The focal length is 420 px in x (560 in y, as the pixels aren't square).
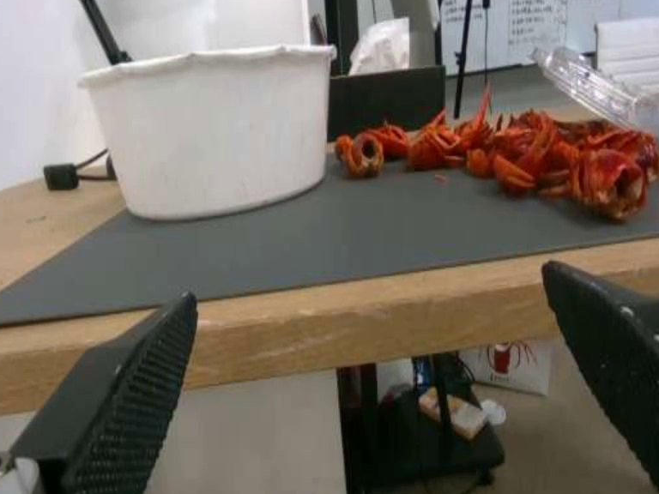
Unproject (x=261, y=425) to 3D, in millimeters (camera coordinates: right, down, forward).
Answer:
(-166, 328, 1013)

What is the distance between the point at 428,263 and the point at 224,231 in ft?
0.467

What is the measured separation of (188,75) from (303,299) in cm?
17.6

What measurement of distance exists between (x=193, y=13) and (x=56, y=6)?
23.3 cm

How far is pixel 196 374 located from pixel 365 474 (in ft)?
3.566

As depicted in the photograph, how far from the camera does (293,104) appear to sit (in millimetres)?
321

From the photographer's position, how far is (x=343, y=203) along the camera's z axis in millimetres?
312

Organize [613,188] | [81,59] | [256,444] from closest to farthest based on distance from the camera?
[613,188] → [81,59] → [256,444]

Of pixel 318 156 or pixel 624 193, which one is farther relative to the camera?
pixel 318 156

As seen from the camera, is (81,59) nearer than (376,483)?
Yes

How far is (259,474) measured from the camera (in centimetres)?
104.1

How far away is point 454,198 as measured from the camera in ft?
0.957

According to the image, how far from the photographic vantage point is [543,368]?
1.431 metres

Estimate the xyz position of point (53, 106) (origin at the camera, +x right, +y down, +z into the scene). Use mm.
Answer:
(-502, -191, 755)

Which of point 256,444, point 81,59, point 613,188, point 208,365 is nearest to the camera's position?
point 208,365

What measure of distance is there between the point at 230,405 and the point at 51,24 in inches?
27.04

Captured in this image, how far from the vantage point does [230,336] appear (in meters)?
0.165

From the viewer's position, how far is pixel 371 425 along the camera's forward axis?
4.155 ft

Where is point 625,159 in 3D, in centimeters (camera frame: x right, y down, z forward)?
(16.4, -3.7, 22.9)

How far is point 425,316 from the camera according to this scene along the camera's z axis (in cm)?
16.6

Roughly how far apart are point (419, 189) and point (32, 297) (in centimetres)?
25.7

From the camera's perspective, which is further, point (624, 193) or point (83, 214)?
point (83, 214)

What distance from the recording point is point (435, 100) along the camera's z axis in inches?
27.71
